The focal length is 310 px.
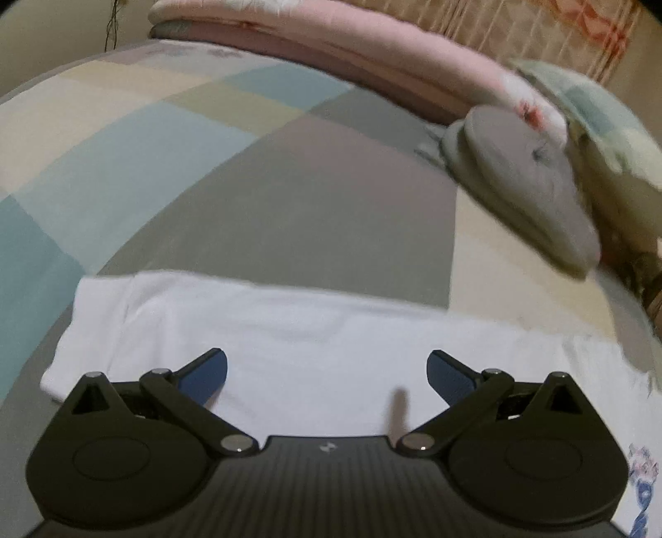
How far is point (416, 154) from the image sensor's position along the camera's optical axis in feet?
1.305

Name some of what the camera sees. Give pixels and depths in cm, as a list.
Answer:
- sleeve [289,331]: 16.6 cm

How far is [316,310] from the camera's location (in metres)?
0.179

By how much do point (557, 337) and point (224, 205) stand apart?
1.108 ft

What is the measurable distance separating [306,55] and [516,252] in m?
0.583

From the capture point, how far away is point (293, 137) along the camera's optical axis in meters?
0.318

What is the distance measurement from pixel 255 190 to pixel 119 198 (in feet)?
0.366

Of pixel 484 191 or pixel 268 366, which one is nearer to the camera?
pixel 268 366

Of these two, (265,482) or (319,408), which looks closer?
(265,482)

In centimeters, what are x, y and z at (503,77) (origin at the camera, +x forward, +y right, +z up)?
(44.6, 35.6, 40.8)

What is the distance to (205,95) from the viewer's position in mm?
339

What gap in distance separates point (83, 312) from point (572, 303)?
1.623ft

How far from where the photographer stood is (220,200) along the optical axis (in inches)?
8.66

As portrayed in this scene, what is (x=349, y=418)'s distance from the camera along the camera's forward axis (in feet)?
0.474

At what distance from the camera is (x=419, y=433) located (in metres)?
0.063

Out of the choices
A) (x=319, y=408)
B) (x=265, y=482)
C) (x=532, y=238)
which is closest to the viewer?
(x=265, y=482)

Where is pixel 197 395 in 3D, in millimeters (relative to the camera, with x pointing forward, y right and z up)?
(106, -51, -45)

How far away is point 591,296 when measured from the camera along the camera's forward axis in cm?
34.9
